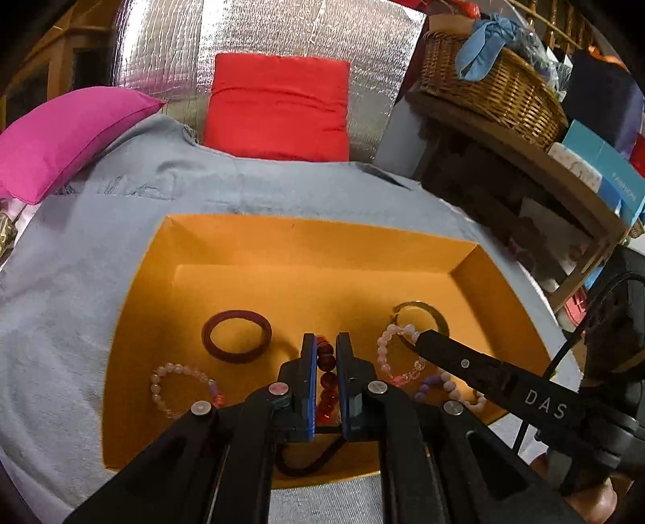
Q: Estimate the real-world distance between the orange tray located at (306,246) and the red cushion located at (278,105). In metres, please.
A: 0.519 m
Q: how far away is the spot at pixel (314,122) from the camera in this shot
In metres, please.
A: 0.559 m
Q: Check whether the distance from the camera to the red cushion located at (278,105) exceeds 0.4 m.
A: yes
